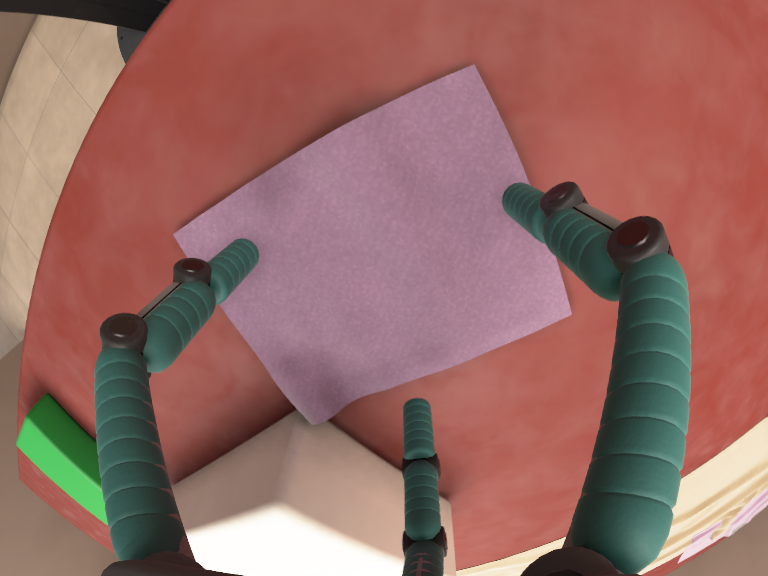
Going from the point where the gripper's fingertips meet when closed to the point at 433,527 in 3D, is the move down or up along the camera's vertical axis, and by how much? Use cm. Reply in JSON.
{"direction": "down", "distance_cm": 9.5}

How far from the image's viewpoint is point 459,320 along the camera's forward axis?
199 mm

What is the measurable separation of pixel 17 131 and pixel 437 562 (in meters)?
1.771

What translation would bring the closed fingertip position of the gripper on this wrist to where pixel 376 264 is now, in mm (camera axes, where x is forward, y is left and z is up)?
(21, 8, 17)

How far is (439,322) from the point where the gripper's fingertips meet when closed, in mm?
45

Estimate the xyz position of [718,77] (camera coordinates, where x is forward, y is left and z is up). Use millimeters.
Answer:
(125, -207, 130)

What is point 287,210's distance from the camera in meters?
0.177

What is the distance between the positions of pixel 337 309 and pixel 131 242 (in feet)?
0.472

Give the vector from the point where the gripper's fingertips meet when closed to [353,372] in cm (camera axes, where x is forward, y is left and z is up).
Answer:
(5.5, 2.3, -4.9)

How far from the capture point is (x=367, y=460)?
0.804 ft

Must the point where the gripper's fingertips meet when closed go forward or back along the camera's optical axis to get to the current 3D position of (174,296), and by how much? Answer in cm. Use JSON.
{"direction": "back", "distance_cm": 6.4}

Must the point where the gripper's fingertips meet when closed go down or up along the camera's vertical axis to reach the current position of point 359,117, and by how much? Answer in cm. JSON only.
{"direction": "up", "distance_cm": 7.9}

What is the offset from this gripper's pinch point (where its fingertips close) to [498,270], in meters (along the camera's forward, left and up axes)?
(0.020, -0.058, 0.014)

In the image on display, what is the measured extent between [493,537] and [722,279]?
0.360 meters

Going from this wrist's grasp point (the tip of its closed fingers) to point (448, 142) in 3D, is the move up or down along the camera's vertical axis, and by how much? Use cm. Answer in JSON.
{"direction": "up", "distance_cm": 7.3}

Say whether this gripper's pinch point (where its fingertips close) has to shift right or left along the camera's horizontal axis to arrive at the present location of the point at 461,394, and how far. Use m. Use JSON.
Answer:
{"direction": "right", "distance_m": 0.049}

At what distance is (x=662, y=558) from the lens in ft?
1.520

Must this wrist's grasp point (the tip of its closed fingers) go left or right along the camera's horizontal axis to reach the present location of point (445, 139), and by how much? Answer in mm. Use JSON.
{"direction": "right", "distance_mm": 25}

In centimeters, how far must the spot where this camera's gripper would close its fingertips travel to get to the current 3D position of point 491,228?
6.3

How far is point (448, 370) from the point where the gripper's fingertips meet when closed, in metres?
0.083
